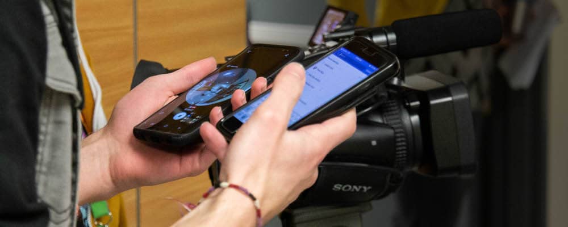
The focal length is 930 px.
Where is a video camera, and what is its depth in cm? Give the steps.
Position in the image: (402, 110)
Edges: (341, 203), (471, 10)
Size in the image = √((471 - 341)² + (203 - 10)²) = 233 px
True size ≈ 22.7 cm
Distance from the camera = focal length · true size / size in the image = 930 · 22.7 / 233 = 90.6 cm
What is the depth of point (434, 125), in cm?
91.9
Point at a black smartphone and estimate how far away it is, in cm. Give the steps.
Position in the image: (329, 85)
Edges: (221, 133), (395, 56)
Size in the image = √((395 - 221)² + (133 - 56)²) = 190 px
True size ≈ 15.8 cm
Distance from the camera = focal length · true size / size in the image = 930 · 15.8 / 190 = 77.3 cm
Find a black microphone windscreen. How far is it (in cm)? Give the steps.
Position in the image: (446, 33)
Edges: (396, 40), (500, 25)
Size in the image = √((500 - 396)² + (40 - 25)²) = 105 px
True size ≈ 10.2 cm
Distance from the camera = focal length · true size / size in the image = 930 · 10.2 / 105 = 90.3 cm
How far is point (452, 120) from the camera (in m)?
0.922
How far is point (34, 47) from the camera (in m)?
0.595
